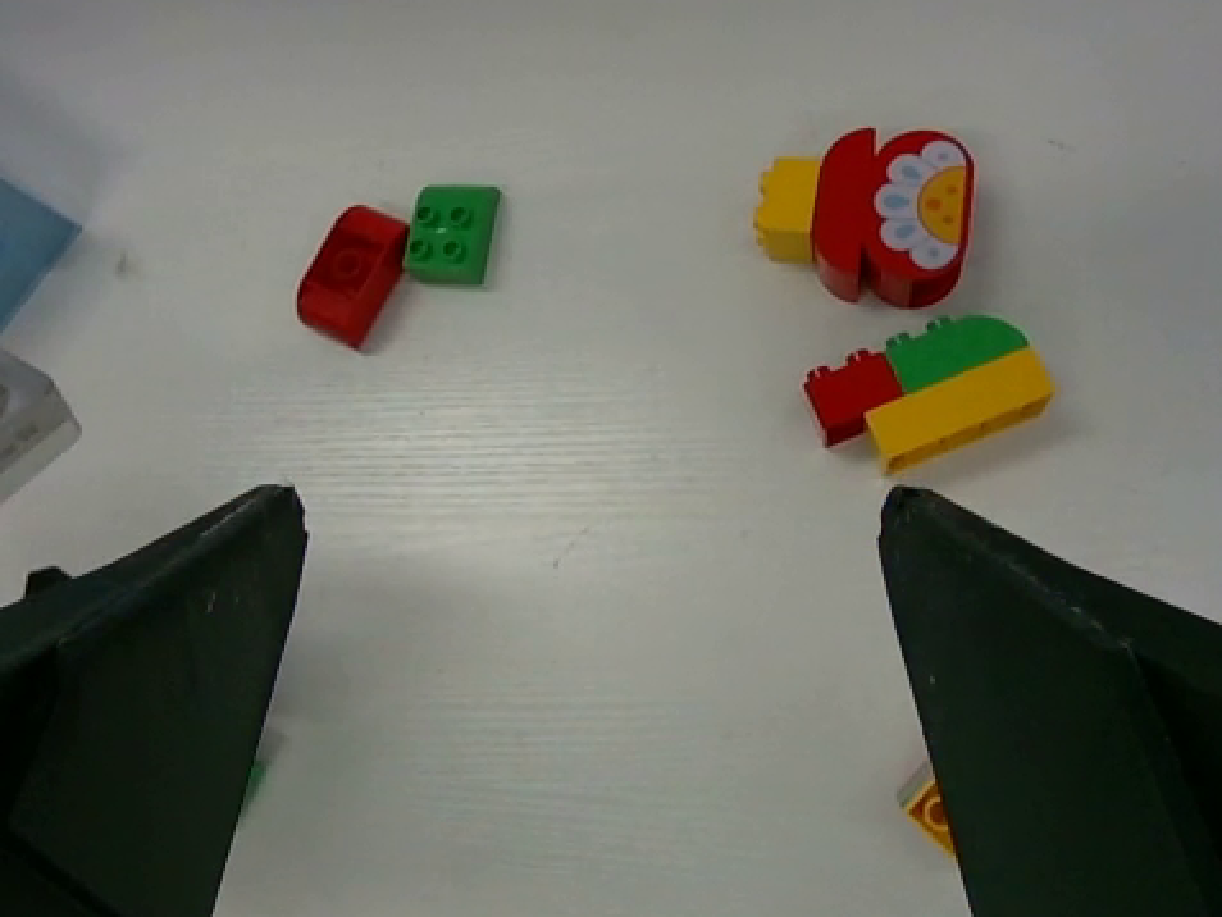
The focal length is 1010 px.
Turn this picture upside down. Is the red lego near column 347, row 288 then on the right or left of the yellow brick near column 1008, row 390?

right

An arm moving in from the image's left side grabs the first object it reaches horizontally. Which is it, the yellow brick near column 1008, row 390 or the red lego near column 347, row 288?

the red lego

